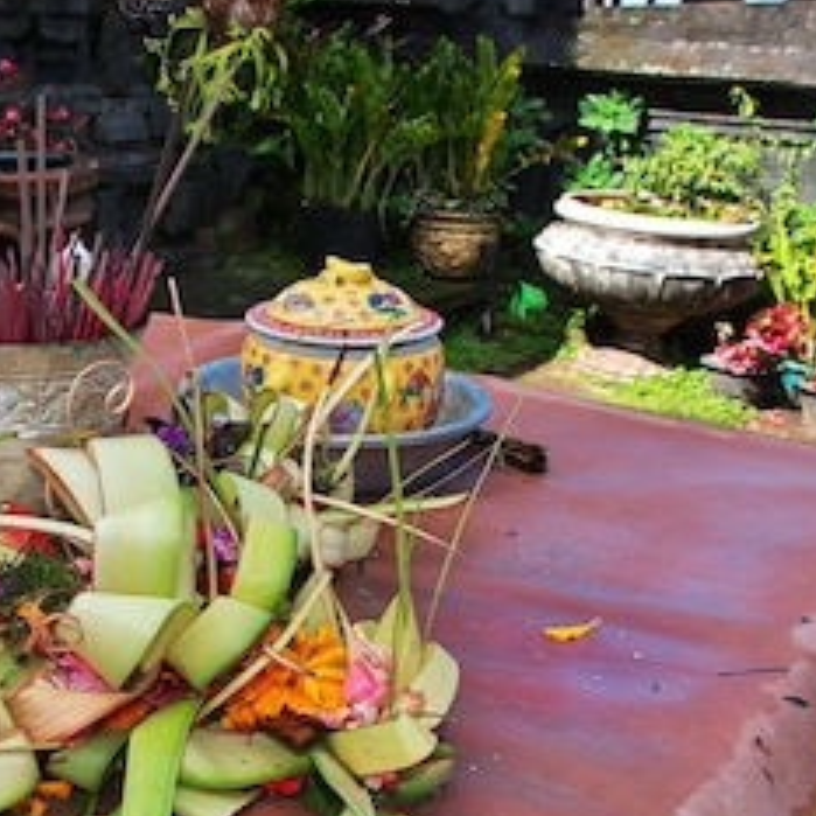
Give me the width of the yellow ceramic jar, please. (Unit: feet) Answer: About 0.4 ft.
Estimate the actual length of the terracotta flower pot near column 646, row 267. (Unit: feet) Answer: About 1.7 ft.
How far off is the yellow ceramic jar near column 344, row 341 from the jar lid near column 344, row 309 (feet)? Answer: About 0.1 ft.
